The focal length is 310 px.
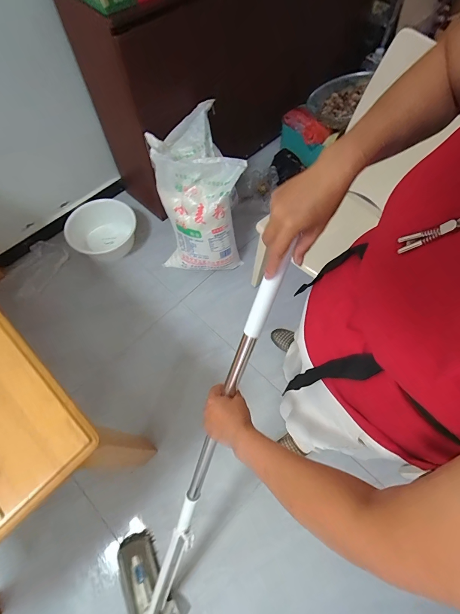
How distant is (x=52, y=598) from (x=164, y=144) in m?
1.75

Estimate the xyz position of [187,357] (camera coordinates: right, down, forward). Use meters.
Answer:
(-0.195, 0.231, 1.419)

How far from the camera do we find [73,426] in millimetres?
580

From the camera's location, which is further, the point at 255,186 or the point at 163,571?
the point at 255,186

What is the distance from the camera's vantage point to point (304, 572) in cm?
109.9

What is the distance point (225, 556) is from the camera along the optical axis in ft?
3.62

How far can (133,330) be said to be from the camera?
1490 millimetres

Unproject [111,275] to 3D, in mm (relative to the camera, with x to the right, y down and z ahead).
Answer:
(-636, -169, 1646)

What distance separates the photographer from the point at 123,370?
1.36 metres

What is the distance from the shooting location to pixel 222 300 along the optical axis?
1.55 metres

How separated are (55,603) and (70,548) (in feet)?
0.50

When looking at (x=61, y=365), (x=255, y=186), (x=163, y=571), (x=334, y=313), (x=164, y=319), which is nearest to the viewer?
(x=334, y=313)

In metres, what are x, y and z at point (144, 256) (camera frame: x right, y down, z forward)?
(-0.474, -0.277, 1.702)

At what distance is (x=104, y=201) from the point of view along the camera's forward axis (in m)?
1.67

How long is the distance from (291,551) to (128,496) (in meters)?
0.63

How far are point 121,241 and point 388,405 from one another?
1.64 m

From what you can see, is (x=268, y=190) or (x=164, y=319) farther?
(x=268, y=190)

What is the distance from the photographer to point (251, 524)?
3.773ft

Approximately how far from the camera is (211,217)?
4.331 feet

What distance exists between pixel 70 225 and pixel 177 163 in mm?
700

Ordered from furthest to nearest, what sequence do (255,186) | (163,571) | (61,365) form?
(255,186), (61,365), (163,571)

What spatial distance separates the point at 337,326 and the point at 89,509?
128.5 centimetres

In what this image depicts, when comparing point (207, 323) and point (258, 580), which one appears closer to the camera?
point (258, 580)
